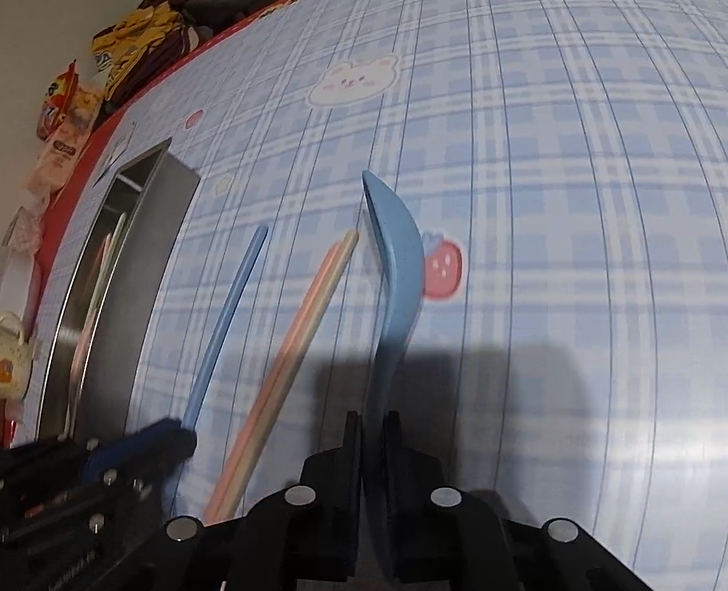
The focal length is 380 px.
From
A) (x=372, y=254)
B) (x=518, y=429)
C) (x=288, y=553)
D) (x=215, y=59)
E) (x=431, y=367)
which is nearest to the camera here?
(x=288, y=553)

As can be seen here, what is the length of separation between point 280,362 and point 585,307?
0.119 metres

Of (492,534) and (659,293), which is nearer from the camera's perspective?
(492,534)

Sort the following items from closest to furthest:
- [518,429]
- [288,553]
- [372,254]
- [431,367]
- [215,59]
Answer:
[288,553] < [518,429] < [431,367] < [372,254] < [215,59]

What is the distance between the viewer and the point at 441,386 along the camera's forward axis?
0.414ft

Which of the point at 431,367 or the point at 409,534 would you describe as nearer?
the point at 409,534

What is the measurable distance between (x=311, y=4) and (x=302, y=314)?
361 millimetres

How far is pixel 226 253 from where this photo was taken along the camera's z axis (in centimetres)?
20.8

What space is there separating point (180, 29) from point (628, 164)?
0.961 m

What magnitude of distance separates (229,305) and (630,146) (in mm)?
202

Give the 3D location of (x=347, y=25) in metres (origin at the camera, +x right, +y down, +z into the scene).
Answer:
(-0.014, -0.224, 0.259)

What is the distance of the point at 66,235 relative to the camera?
17.07 inches

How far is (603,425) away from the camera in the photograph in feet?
0.317

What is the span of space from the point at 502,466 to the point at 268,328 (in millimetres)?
116

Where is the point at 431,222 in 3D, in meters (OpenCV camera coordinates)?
(0.027, -0.030, 0.152)

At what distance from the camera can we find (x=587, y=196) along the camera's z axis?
125 millimetres

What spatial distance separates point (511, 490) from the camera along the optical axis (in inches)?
4.03

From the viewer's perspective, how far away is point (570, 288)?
0.117 meters

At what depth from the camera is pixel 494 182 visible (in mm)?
145

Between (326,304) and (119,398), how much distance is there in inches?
6.19

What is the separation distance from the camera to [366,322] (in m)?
0.149

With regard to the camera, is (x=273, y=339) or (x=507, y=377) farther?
(x=273, y=339)

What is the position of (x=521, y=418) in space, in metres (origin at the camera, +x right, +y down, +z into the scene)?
(0.050, 0.038, 0.110)
